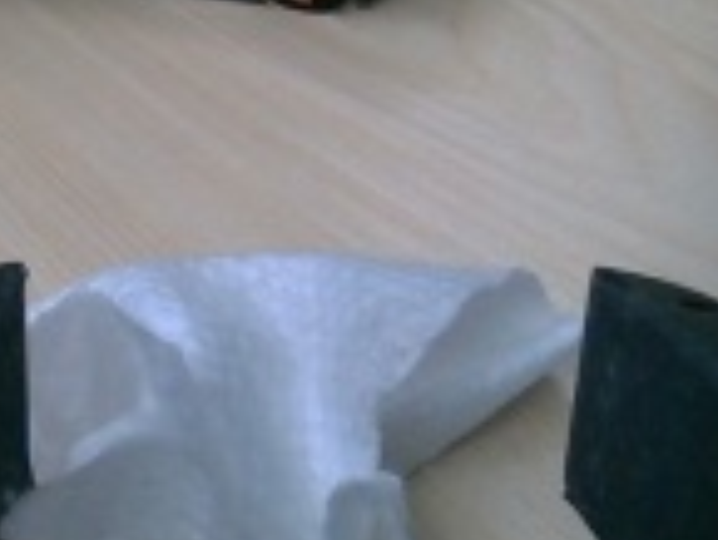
3D distance between point [245, 195] and point [552, 433] (cm) ... 7.5
less depth (point [245, 116] vs point [552, 433]) ... point [552, 433]
Euclidean distance point [616, 294] to point [245, 116] (cm) ... 13.6
shallower of point [700, 369] and point [245, 195] ... point [700, 369]
farthest of point [155, 319] and point [571, 270] ... point [571, 270]
point [616, 294] depth from viewpoint (cm) ... 10.0
